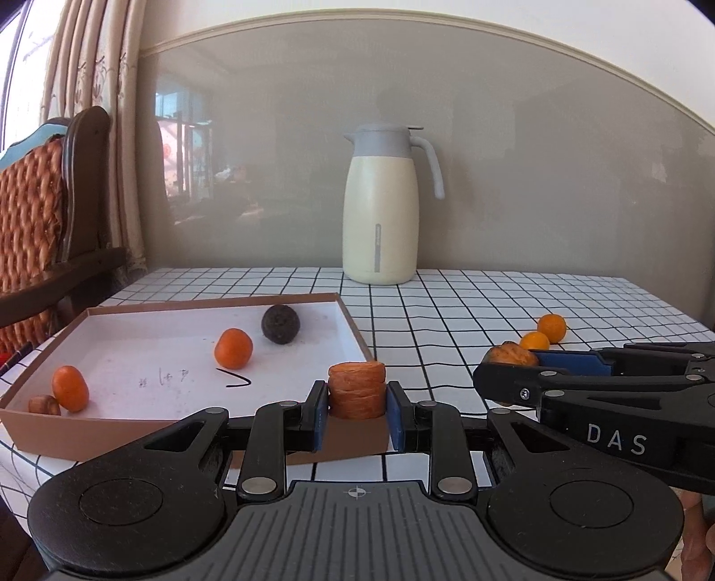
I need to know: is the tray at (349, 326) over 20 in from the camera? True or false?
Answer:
false
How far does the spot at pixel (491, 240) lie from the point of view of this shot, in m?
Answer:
approx. 0.665 m
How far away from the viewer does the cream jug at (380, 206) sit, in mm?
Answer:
approx. 515 mm
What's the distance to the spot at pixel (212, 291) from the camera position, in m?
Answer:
approx. 0.532 m
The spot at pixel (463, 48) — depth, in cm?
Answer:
approx. 51.7 cm
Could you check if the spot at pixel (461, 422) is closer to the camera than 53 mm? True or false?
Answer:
false
